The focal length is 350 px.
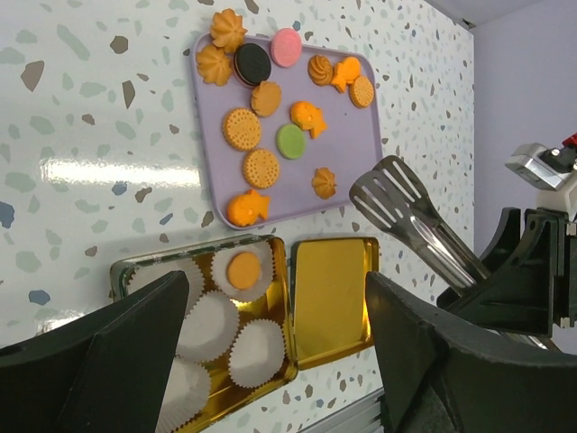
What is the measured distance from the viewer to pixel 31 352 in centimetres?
6.8

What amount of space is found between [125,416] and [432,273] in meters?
0.687

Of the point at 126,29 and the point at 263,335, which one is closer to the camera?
the point at 126,29

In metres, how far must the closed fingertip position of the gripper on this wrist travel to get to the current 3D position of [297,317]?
0.339

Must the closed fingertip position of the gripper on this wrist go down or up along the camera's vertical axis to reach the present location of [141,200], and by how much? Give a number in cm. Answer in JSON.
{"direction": "up", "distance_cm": 4.3}

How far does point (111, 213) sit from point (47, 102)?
106 millimetres

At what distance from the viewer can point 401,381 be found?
102 mm

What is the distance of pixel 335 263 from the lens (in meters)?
0.517

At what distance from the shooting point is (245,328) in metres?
0.388

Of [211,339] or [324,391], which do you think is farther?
[324,391]

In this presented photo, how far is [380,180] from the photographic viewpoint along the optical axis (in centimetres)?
30.7

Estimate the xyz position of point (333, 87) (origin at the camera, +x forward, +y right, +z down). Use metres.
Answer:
(0.507, 0.056, -0.190)

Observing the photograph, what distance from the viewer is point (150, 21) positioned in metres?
0.346

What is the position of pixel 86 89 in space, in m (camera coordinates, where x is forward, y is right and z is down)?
(0.312, -0.187, -0.116)

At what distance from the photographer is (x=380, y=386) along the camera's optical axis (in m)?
0.594

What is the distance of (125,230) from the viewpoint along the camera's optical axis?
1.098ft

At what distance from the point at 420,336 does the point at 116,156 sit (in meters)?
0.325

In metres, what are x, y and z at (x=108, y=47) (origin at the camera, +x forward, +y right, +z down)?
(0.323, -0.173, -0.160)

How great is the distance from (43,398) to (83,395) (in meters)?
0.013

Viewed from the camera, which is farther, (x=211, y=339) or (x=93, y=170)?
(x=211, y=339)

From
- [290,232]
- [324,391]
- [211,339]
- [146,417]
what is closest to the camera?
[146,417]

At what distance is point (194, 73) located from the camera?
0.370 m

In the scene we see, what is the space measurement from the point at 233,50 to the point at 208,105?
0.223 feet

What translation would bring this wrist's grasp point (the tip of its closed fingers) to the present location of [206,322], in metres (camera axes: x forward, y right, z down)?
(0.207, -0.081, 0.080)

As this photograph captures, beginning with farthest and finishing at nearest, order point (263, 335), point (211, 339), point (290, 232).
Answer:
point (290, 232), point (263, 335), point (211, 339)

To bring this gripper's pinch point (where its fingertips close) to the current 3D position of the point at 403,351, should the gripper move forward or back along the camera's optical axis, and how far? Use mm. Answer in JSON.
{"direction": "back", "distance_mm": 49}

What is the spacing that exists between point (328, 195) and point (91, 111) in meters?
0.300
